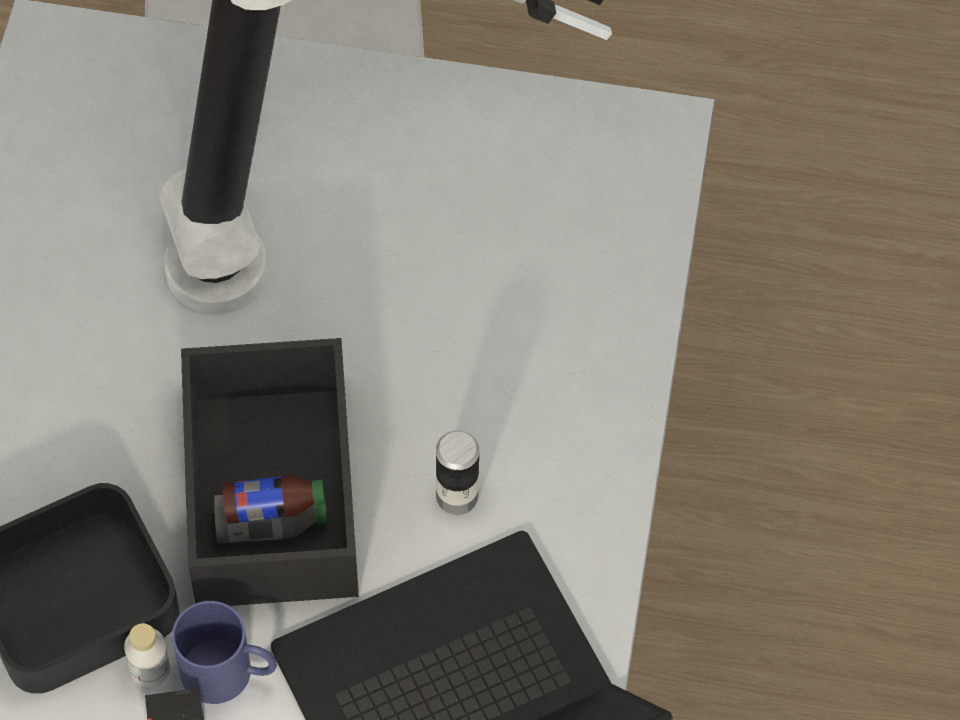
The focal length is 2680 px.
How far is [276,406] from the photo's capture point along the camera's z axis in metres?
3.430

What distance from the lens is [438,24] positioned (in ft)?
15.871

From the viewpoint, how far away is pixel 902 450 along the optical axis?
4.423m

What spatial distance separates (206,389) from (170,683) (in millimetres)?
392

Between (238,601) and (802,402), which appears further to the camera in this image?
(802,402)

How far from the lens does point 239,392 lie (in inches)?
134.84

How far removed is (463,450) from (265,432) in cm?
29.8

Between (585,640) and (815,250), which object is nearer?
(585,640)

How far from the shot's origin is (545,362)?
136.61 inches

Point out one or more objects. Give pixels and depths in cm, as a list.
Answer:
- can (457, 472): 325.4 cm
- bottle (270, 498): 324.1 cm

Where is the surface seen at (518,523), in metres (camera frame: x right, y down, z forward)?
(0.048, 0.205, 3.356)

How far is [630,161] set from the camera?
3.625 meters

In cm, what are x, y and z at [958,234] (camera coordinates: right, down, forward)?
(82.7, -21.7, 463.1)

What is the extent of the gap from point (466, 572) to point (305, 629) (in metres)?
0.211

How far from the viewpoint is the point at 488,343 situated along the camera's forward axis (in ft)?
11.426

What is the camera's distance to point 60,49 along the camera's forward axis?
3.704 metres

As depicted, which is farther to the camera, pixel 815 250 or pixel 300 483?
pixel 815 250

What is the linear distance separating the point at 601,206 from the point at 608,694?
72.0 cm
